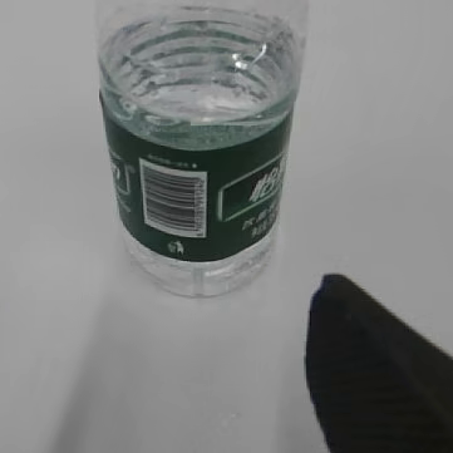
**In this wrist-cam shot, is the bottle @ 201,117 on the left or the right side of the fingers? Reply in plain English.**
The lateral correction needed for the bottle @ 201,117 is to the right.

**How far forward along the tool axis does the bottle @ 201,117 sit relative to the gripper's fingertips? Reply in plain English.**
For the fingertips to be even with the bottle @ 201,117, the arm must advance 5.8 centimetres.

